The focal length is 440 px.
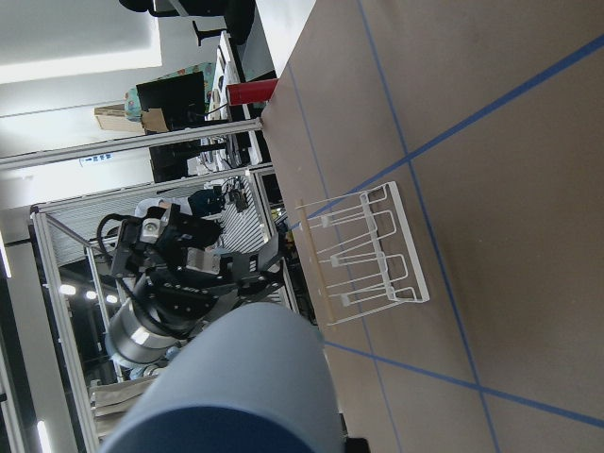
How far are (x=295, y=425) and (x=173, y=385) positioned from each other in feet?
0.130

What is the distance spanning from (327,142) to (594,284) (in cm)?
68.8

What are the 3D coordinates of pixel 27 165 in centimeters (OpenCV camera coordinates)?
(-80.9, -17.5, 128.0)

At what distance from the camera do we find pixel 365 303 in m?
1.058

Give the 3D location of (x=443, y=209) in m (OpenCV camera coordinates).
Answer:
(0.222, -0.025, 0.686)

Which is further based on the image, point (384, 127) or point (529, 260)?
point (384, 127)

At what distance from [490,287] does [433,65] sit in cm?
33.0

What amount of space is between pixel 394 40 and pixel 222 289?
1.656 feet

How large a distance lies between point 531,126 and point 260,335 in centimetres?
46.4

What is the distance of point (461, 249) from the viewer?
666 mm

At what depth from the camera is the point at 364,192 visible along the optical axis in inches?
35.53

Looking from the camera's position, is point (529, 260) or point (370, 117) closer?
point (529, 260)

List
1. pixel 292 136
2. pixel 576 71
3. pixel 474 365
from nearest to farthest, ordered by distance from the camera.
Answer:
pixel 576 71, pixel 474 365, pixel 292 136

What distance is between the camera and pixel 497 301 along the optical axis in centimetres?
61.9

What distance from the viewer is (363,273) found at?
1.031 m

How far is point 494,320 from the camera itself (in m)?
0.635

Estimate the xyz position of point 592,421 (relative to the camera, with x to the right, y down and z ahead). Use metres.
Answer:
(0.344, 0.233, 0.514)

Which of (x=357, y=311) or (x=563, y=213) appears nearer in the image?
(x=563, y=213)

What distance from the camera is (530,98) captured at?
0.489 m

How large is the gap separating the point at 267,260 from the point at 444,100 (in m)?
0.387

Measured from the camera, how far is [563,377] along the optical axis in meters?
0.539

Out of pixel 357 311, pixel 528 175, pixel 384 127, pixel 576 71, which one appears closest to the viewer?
pixel 576 71

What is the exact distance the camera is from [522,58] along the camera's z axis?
1.594 ft
